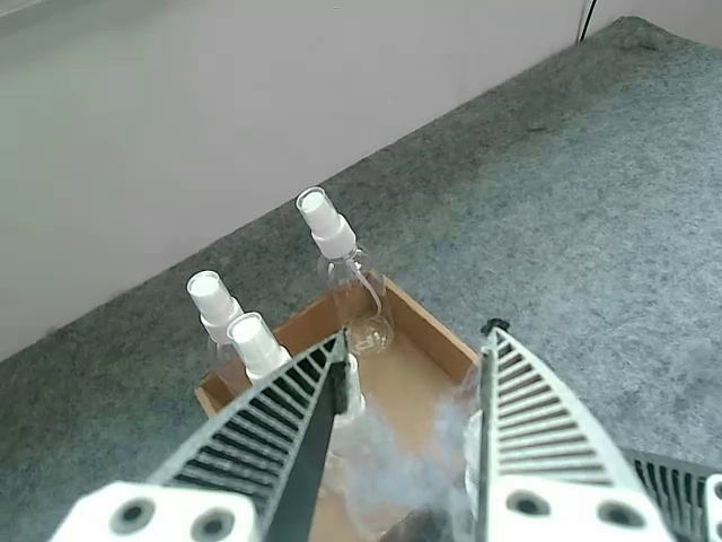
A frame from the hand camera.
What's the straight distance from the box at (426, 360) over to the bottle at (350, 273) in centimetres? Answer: 9.6
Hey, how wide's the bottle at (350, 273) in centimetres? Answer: 3.5
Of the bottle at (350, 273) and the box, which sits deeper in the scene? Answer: box
